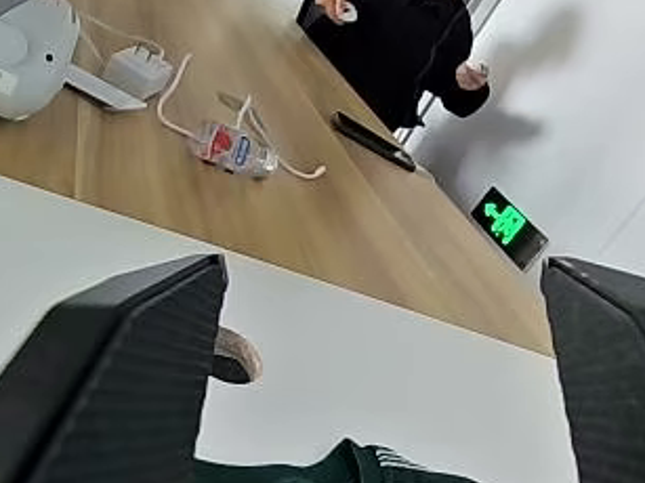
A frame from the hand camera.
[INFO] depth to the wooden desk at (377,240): 68.5 centimetres
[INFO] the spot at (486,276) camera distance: 78.8 centimetres
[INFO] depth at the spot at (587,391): 8.1 centimetres
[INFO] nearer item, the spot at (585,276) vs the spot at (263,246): The spot at (585,276)
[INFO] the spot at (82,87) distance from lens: 58.1 centimetres
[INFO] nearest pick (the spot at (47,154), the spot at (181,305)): The spot at (181,305)
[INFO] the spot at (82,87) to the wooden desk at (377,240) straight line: 31.3 centimetres
